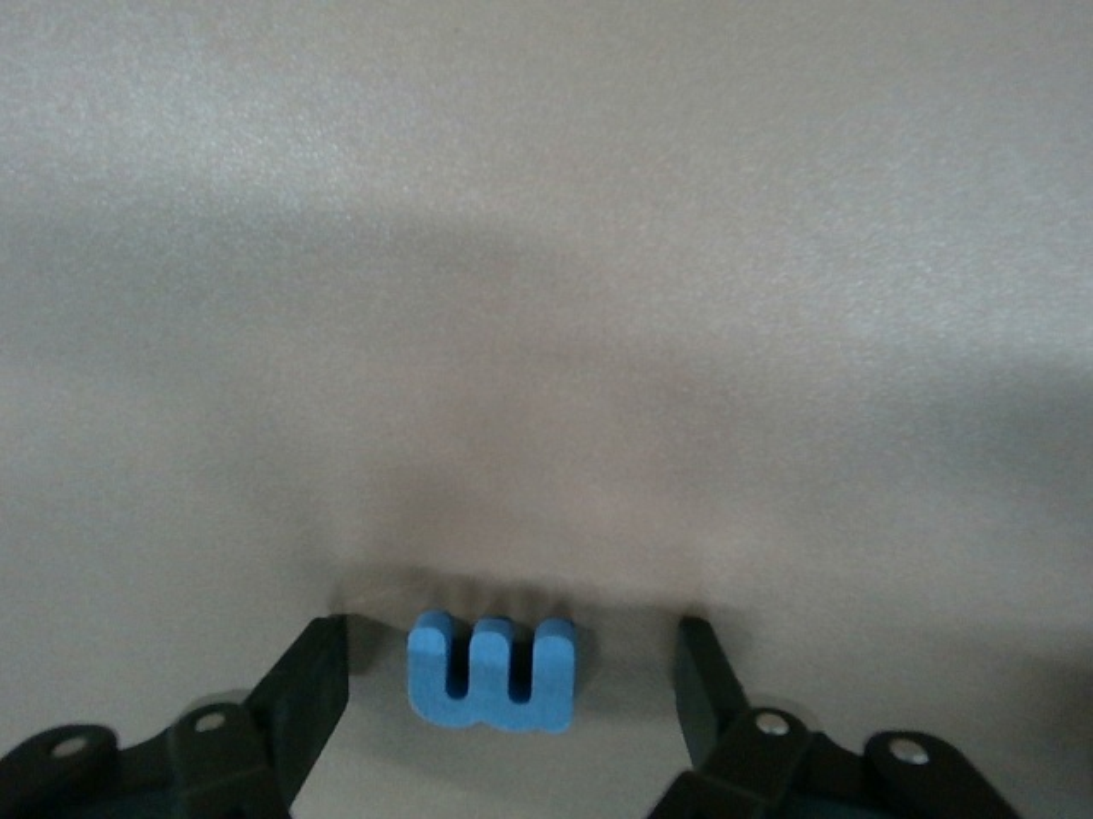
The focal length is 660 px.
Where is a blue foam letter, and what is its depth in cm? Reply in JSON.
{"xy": [492, 673], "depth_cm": 14.2}
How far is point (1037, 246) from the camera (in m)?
0.127
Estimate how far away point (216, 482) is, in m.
0.144
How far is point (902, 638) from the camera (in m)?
0.144
